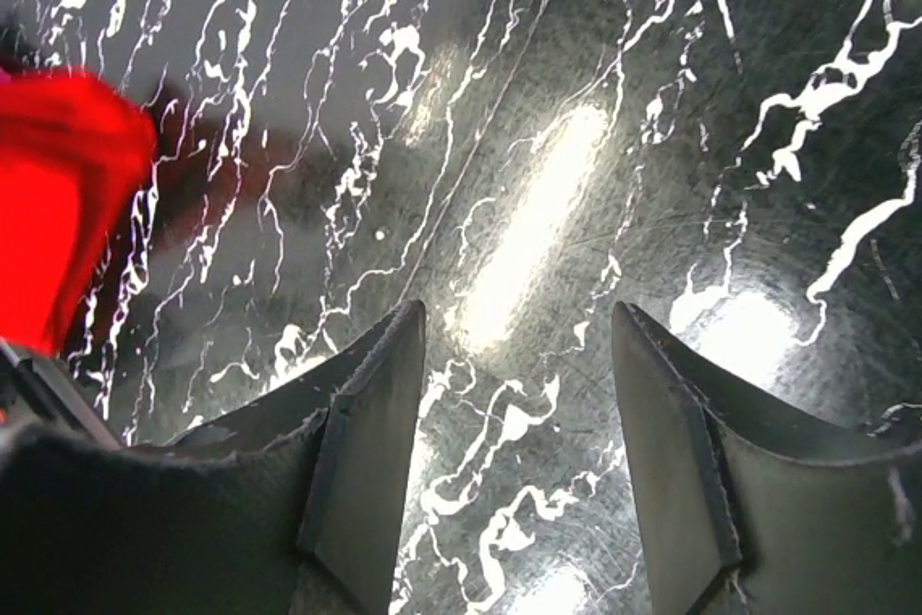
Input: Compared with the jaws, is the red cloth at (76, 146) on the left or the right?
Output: Left.
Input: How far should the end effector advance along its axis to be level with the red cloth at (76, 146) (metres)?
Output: Approximately 0.23 metres.
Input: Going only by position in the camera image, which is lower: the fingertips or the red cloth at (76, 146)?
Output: The fingertips.
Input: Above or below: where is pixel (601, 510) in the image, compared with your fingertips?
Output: Below.
